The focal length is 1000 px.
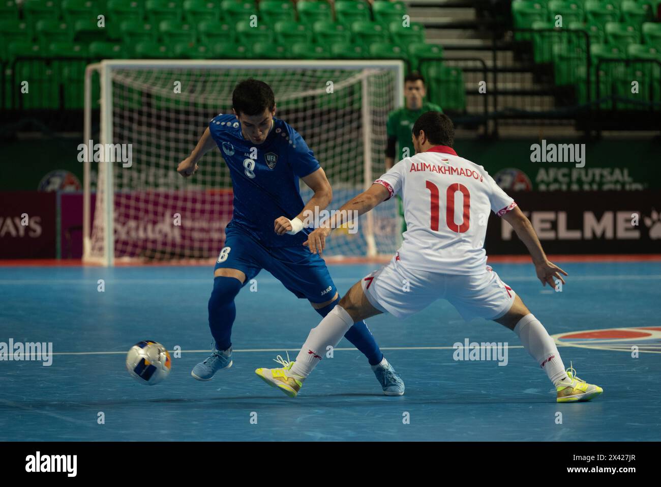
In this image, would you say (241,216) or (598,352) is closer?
(241,216)

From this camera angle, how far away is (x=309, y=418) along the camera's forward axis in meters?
5.03

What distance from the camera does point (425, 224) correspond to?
5402 mm

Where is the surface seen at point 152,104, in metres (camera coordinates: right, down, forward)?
(-3.23, -2.52, 18.08)

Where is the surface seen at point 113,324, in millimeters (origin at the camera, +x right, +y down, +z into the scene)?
(-1975, 739, 9062)

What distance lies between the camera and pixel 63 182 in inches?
686

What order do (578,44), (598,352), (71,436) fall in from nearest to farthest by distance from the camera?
(71,436) → (598,352) → (578,44)

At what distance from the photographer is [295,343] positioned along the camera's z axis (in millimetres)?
7887

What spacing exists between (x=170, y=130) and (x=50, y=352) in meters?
11.0

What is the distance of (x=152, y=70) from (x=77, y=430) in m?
14.0

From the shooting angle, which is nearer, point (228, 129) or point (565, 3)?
point (228, 129)

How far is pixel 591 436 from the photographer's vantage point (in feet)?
14.9

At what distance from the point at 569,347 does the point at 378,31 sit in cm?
1343

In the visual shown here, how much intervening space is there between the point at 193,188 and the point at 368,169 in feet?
10.2

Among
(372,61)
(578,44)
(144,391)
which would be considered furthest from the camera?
(578,44)

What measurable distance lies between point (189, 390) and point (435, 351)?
2.24 m

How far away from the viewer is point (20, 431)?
4695mm

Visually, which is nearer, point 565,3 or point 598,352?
point 598,352

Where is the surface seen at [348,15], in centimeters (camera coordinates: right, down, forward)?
(36, -474, 2070)

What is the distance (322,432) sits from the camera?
4.68 meters

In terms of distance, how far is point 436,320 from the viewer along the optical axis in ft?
31.2

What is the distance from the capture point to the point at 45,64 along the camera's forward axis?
17.9 m

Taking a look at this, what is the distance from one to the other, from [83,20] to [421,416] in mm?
15835
